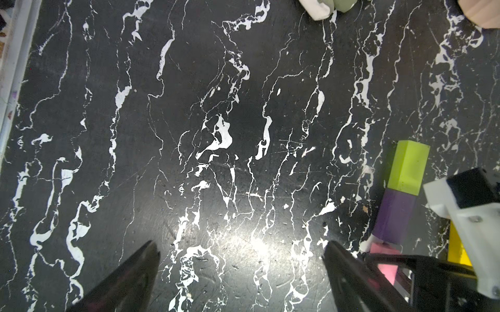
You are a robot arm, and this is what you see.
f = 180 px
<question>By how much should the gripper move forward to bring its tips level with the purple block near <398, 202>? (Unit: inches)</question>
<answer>roughly 4.1 inches</answer>
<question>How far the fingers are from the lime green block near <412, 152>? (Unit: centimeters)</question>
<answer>roughly 24.4 centimeters</answer>
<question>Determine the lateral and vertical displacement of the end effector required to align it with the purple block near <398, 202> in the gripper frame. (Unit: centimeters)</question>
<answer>19.0 centimeters to the right and 6.0 centimeters down</answer>
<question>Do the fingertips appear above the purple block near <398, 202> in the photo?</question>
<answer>no</answer>
